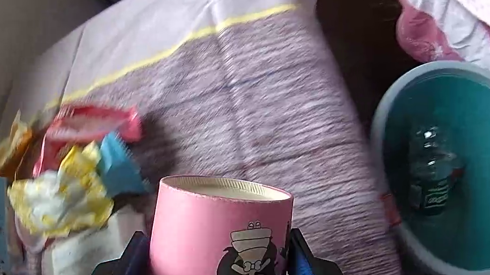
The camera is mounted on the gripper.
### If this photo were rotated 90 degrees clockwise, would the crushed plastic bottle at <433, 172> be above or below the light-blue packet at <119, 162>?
Below

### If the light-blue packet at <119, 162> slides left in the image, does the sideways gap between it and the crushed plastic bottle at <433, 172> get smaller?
No

